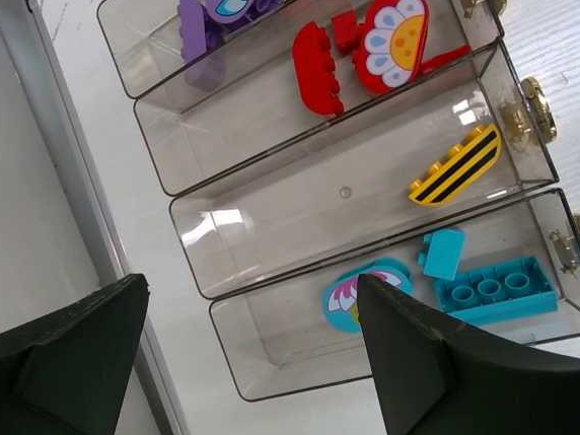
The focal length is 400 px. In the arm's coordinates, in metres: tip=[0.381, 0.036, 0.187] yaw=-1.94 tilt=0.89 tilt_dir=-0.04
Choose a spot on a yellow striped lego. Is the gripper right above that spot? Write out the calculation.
Yellow striped lego: at (472, 159)
Spot straight below the gripper: (340, 246)
Error right in the picture: about 0.087 m
Error up in the picture: about 0.057 m
Picture right, in the arm's axes = (cos(yaw), sin(yaw)) = (cos(-1.94), sin(-1.94)) = (-0.361, -0.933)
Picture up, in the arm's axes = (-sin(yaw), cos(yaw)) = (0.933, -0.361)
Move = error right * picture right + error up * picture up = 0.087 * (-0.361, -0.933) + 0.057 * (0.933, -0.361) = (0.022, -0.102) m
Target = tip + move = (0.381, 0.036) + (0.022, -0.102) = (0.403, -0.066) m
Distance to move = sqrt(0.022^2 + (-0.102)^2) = 0.104 m
Lined up (within 0.02 m)? 0.104 >= 0.02, so no
